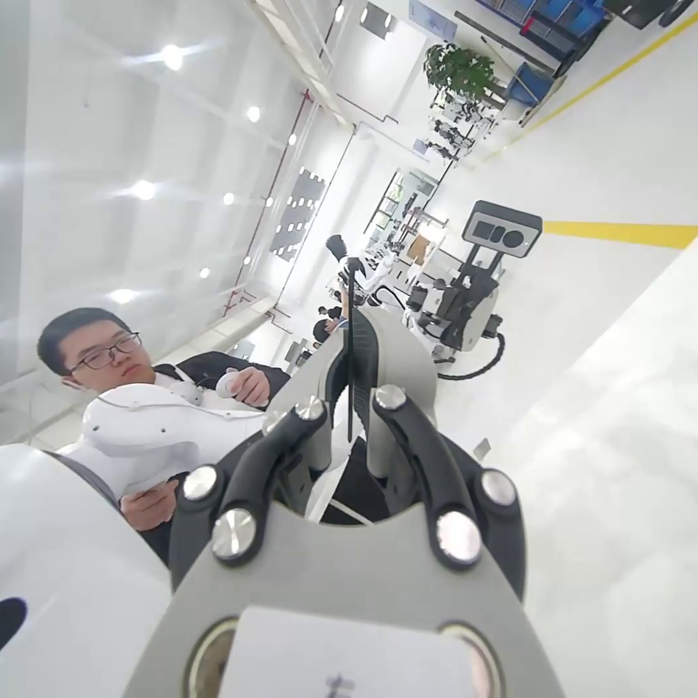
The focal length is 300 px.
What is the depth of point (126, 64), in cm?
370.8
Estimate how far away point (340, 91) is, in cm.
664.3
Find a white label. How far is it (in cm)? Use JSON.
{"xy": [350, 652], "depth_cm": 4.5}
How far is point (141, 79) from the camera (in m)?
3.916
